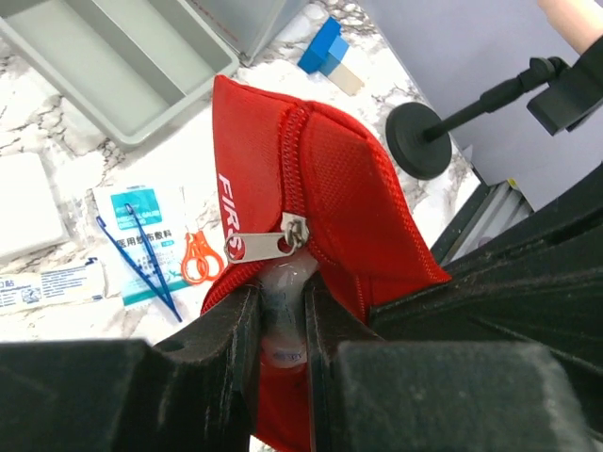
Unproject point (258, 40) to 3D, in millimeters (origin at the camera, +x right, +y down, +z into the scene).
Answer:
(-45, -189, 365)

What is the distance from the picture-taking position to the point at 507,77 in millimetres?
502

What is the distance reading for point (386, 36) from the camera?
1.861 feet

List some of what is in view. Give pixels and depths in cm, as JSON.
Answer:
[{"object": "small translucent white tube", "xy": [283, 301], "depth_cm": 12.2}]

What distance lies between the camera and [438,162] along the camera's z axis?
0.498 metres

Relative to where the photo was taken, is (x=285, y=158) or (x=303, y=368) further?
(x=303, y=368)

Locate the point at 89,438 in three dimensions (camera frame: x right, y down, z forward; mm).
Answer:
(-18, 17, 30)

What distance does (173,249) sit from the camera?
1.058 ft

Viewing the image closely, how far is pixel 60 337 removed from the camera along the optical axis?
271 mm

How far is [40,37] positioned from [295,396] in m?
0.356

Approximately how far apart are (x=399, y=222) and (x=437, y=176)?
44.1 cm

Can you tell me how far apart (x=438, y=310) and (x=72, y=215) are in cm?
28.8

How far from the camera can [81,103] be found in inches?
11.10

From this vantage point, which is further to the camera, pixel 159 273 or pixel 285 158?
pixel 159 273

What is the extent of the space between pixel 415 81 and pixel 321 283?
545 millimetres

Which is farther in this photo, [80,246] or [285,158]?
[80,246]

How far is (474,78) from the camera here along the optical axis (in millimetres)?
528

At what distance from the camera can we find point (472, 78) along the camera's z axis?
53.0cm
